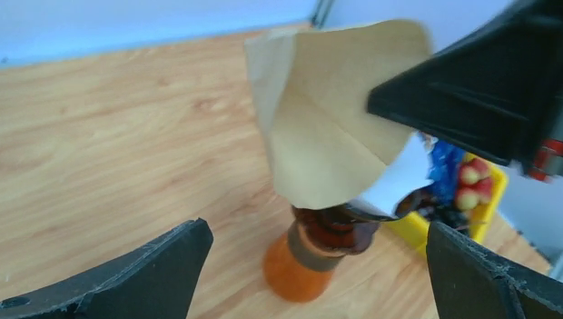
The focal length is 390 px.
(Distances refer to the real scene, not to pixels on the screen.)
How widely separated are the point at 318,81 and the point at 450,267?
118 mm

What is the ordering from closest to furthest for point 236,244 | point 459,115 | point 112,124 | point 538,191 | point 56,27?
point 459,115 < point 236,244 < point 112,124 < point 56,27 < point 538,191

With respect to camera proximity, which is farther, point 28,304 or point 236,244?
point 236,244

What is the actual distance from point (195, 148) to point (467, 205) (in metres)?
0.42

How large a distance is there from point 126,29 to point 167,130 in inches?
8.25

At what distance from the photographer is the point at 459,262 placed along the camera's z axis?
4.27 inches

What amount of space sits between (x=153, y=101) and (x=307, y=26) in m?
0.45

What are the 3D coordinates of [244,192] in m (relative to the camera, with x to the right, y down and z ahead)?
(-0.050, 0.046, 0.556)

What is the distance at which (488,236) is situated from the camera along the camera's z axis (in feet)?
2.12

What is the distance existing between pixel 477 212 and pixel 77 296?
2.086ft

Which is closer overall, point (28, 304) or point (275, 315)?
point (28, 304)

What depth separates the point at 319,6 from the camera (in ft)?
3.06

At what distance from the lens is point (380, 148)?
8.76 inches

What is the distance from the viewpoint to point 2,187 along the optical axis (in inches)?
18.21

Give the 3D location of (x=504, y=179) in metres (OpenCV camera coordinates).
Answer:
(0.394, 0.035, 0.659)

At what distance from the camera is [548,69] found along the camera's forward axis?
157mm

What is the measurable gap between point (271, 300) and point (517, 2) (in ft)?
1.30

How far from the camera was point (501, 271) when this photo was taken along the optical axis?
89 millimetres

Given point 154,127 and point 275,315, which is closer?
point 275,315

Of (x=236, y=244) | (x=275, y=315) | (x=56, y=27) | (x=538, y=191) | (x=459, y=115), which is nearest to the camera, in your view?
(x=459, y=115)

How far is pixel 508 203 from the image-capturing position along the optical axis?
75.0cm

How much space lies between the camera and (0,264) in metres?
0.41

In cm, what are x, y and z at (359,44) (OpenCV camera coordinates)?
(3.8, -5.5, 18.9)
